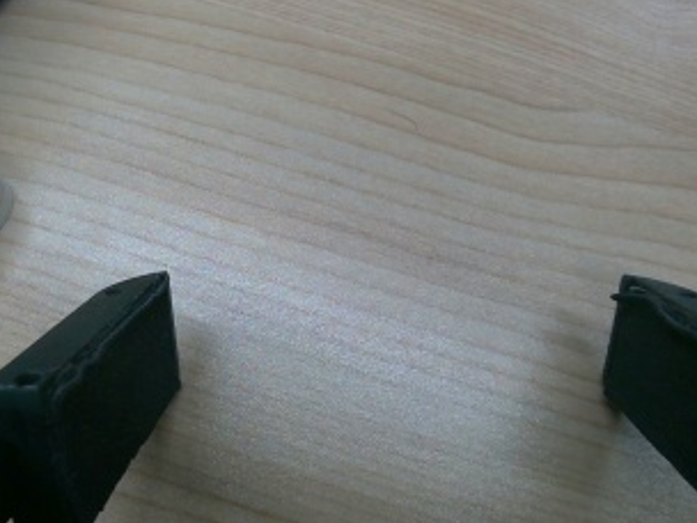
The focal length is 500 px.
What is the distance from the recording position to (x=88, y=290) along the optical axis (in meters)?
0.105

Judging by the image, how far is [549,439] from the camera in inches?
3.79

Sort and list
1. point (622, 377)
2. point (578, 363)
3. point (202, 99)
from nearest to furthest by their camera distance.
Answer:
point (622, 377) < point (578, 363) < point (202, 99)

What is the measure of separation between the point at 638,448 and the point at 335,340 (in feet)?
0.205

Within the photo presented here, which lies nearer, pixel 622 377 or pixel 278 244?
pixel 622 377

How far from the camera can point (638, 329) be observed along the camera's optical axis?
0.077 m

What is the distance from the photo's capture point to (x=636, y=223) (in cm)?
11.4

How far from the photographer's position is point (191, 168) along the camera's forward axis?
117 millimetres

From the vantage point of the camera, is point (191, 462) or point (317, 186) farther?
point (317, 186)

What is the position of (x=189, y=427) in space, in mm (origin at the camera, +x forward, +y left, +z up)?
(95, 31, -32)

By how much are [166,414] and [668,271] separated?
111mm

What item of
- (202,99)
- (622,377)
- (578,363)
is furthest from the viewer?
(202,99)

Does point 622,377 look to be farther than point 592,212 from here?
No

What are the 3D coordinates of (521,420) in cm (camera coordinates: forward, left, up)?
(9.7, -3.4, -3.1)

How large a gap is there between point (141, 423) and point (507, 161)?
96mm

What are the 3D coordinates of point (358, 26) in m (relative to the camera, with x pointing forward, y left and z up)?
(0.134, -0.003, 0.063)

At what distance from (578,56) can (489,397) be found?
94 millimetres

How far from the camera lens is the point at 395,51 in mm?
131

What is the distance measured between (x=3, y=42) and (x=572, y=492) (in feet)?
0.558

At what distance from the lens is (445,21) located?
0.444ft

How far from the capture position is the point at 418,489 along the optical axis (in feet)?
0.303

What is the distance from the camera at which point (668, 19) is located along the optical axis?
0.452ft

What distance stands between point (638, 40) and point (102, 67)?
0.142 meters
